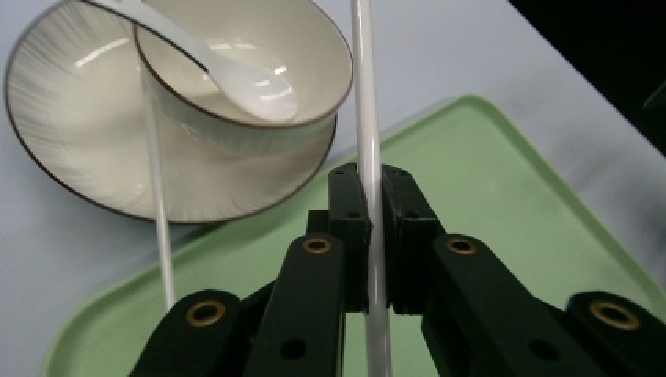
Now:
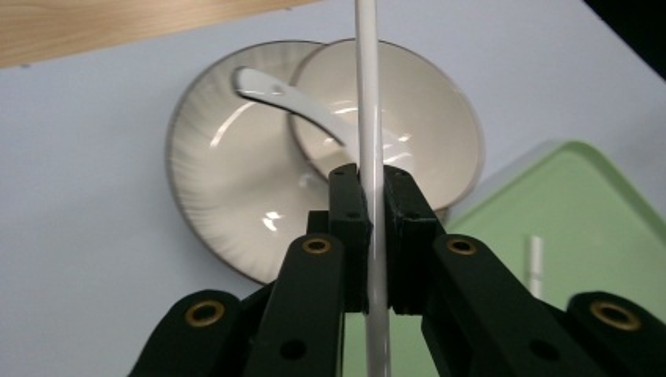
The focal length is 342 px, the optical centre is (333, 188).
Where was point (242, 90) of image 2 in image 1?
out of view
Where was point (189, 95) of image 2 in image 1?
[36, 20]
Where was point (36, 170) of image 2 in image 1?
out of view
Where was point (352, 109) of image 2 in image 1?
[227, 45]
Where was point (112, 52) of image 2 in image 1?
out of view
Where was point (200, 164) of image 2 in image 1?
[54, 97]
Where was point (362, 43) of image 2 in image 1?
out of view
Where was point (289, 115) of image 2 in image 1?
[131, 26]
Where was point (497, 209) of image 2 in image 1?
[392, 156]
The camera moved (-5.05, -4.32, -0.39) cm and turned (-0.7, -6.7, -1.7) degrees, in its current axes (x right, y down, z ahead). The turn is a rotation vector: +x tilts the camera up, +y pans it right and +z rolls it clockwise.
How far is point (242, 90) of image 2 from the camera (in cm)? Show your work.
In image 1: out of view, so can't triangulate
Depth by eye ≈ 15.0 cm
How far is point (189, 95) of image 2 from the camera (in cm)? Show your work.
In image 1: (36, 20)
Lens distortion: small
Without the rotation = (36, 20) rotated by (0.7, 6.7, 1.7) degrees = (103, 22)
Parallax in x = 103 − 189 = -86 px
Pixels from centre = 103 − 333 = -230 px
Depth = (focal length × move right − pixels from centre × move ahead) / parallax = (342 × (-5.05) − (-230) × (-0.39)) / (-86) = (-1727.1 − 89.7) / (-86) = -1816.8 / (-86) = 21.1 cm
